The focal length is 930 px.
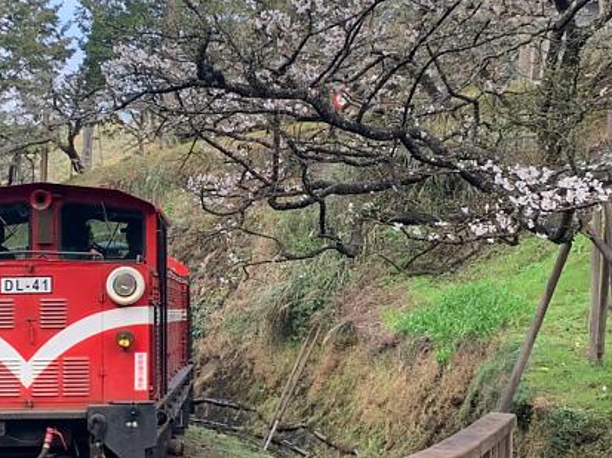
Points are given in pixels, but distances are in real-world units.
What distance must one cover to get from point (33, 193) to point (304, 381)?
31.1 feet

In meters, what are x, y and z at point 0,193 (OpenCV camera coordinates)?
(-3.05, -0.36, 9.16)

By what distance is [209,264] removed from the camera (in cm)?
2631

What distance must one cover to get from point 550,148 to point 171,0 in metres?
24.3

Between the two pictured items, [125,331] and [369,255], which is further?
[369,255]

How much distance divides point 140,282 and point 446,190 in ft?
35.6

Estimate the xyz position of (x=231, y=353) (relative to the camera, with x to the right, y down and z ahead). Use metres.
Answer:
(-1.68, 2.83, 21.16)

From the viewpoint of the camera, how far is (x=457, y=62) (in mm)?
12902

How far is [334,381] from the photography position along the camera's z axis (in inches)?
654

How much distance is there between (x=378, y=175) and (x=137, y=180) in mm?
19665

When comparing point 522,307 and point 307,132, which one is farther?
point 307,132

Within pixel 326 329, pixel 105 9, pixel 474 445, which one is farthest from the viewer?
pixel 105 9

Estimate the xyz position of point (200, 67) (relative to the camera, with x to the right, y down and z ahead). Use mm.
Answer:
(-838, -1287, 7409)

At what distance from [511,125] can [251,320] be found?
12516mm

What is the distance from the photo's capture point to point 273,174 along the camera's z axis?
10.4 m

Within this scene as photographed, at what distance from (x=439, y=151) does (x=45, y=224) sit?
387cm

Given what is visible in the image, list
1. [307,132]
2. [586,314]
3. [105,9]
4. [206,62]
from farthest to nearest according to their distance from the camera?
[105,9]
[307,132]
[586,314]
[206,62]

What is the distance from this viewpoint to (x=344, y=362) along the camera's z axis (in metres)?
16.8

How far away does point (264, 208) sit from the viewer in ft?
84.7

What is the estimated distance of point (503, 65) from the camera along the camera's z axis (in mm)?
13273

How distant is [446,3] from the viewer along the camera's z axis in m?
11.2

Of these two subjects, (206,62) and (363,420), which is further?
(363,420)

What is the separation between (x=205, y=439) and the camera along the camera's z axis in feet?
55.9
